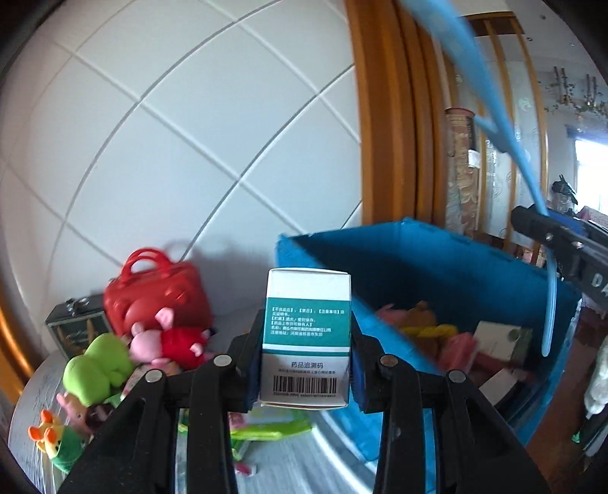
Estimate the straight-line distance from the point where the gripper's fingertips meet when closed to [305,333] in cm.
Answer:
4.0

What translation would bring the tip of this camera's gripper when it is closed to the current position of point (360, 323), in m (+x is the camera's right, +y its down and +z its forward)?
(0.060, 0.034, 0.102)

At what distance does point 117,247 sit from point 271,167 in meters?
0.545

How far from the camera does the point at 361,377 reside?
7.4cm

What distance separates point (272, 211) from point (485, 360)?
708mm

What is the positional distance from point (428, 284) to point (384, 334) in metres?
0.460

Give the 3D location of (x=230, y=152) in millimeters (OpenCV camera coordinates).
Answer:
(-215, -311, 619)

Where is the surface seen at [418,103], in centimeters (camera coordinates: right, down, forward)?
(46.5, -61.6, 70.1)

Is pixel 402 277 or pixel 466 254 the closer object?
pixel 466 254

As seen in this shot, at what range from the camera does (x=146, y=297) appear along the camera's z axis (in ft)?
1.556

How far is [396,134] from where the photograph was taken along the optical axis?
71.7 cm

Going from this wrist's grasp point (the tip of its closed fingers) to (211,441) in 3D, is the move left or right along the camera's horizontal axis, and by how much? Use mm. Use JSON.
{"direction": "left", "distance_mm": 23}

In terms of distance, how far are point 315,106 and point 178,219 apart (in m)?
0.582

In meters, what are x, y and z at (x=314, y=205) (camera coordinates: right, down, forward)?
(0.042, -0.181, 0.801)

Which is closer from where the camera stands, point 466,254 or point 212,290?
point 466,254

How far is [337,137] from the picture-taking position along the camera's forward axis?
0.759m

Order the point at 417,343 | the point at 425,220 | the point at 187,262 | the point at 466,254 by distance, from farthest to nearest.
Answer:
the point at 425,220 > the point at 187,262 > the point at 466,254 > the point at 417,343

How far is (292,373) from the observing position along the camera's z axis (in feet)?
0.279

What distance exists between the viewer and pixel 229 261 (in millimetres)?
720

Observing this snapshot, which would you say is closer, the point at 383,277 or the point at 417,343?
the point at 417,343

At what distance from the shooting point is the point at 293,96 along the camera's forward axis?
2.103ft

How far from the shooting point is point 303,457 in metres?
0.306

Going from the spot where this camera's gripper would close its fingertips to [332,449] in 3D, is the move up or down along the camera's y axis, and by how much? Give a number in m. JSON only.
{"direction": "down", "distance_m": 0.310}

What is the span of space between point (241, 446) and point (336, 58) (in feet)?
3.833

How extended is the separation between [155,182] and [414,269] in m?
0.785

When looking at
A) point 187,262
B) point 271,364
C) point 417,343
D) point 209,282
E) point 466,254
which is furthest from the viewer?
point 209,282

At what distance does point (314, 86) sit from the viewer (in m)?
0.657
